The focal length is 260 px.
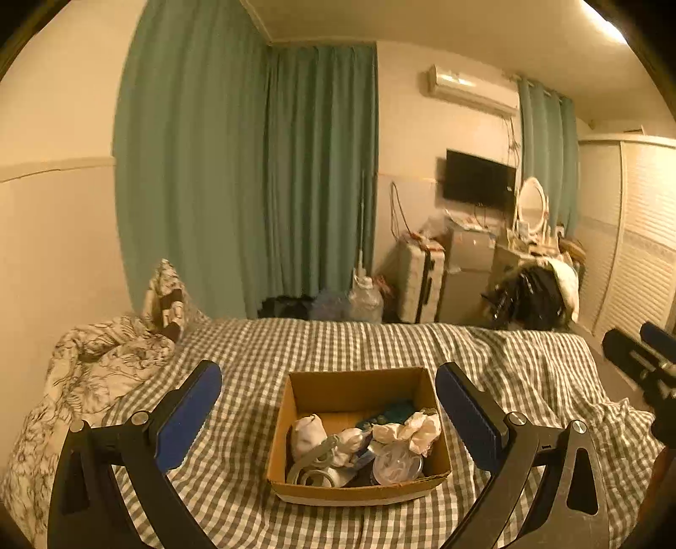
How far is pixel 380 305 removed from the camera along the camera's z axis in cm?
170.7

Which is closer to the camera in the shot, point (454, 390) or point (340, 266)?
point (454, 390)

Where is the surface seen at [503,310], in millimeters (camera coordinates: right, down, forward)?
(961, 118, 1190)

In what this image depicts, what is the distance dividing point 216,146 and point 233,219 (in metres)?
0.470

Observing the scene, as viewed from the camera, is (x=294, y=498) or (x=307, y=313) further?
(x=307, y=313)

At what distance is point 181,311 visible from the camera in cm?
49.2

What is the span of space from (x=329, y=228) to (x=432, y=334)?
1707 millimetres

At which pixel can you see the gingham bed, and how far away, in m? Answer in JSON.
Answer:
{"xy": [338, 342], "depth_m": 0.608}

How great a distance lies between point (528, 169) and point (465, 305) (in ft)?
4.946

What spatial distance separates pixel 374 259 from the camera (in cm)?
224.6

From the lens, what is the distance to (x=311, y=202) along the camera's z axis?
6.948 ft

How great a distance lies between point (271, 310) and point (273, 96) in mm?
1875

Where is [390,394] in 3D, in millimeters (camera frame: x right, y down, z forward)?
(106, 179, 407)

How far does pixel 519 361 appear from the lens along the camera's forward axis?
42.7 cm

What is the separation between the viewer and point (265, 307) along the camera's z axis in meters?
2.194

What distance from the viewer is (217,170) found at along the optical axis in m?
1.208

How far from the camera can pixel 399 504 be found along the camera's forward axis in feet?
0.882

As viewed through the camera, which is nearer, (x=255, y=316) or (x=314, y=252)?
(x=255, y=316)
